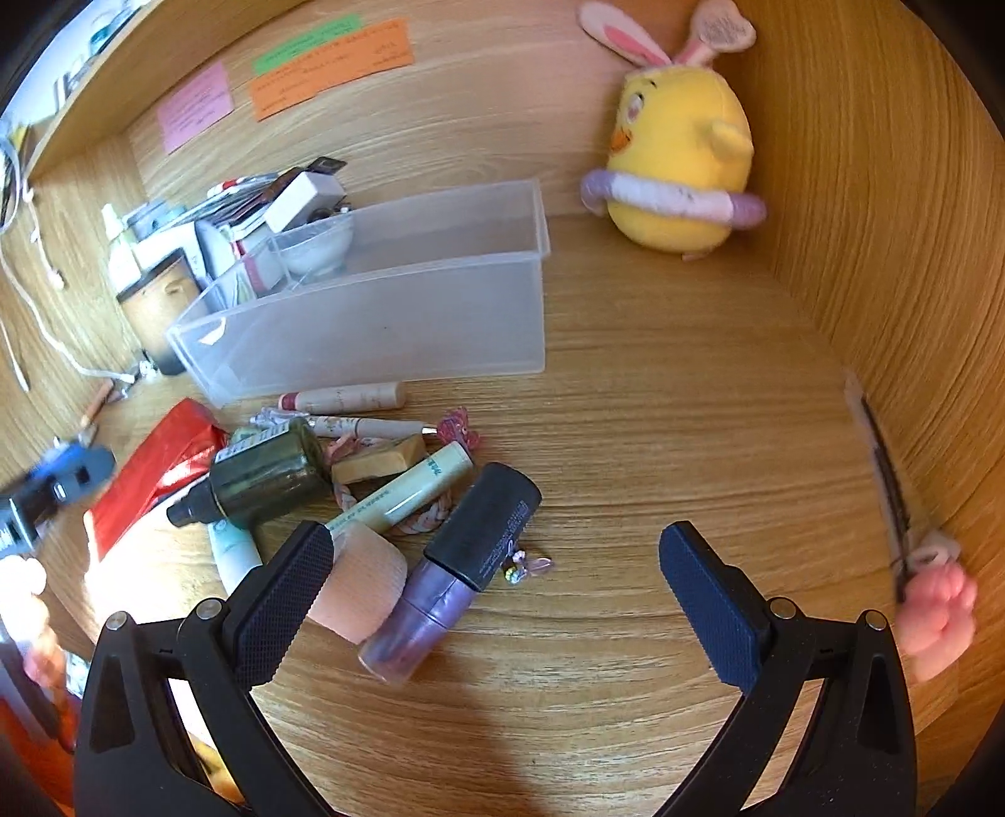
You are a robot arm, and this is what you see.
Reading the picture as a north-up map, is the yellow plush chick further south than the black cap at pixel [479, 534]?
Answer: No
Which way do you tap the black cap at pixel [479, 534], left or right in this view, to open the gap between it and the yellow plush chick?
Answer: Left
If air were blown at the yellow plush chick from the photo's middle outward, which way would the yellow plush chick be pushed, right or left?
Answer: Right
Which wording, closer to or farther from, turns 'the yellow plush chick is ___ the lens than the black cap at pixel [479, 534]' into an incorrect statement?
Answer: Closer to
